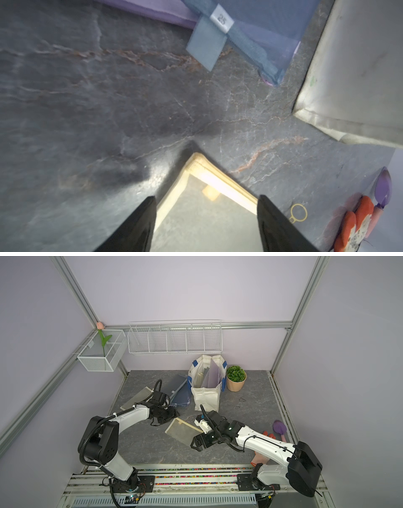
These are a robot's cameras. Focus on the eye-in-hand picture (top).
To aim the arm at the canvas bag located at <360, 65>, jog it 14.7 centimetres to the right and 7.4 centimetres up.
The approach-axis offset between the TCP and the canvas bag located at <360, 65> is 7.9 centimetres.
